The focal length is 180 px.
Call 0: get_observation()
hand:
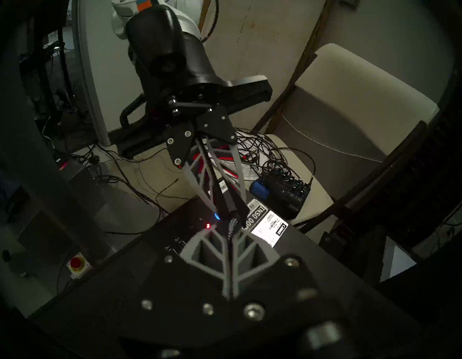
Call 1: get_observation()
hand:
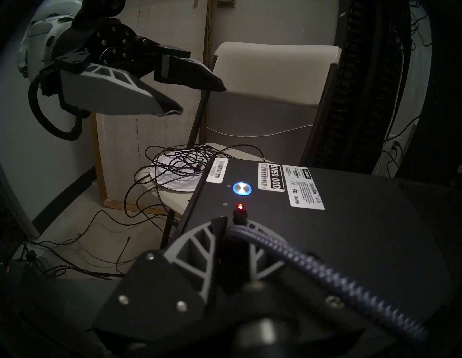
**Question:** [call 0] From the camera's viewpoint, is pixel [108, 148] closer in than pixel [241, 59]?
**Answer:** nope

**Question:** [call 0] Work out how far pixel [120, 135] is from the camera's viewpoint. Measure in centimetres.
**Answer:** 15.0 centimetres

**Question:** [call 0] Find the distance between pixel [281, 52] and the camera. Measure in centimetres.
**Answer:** 69.7 centimetres

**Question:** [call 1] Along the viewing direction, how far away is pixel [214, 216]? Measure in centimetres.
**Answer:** 13.6 centimetres

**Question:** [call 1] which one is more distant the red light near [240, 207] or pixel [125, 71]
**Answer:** the red light near [240, 207]

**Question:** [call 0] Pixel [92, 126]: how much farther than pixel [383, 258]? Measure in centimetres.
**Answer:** 63.3 centimetres

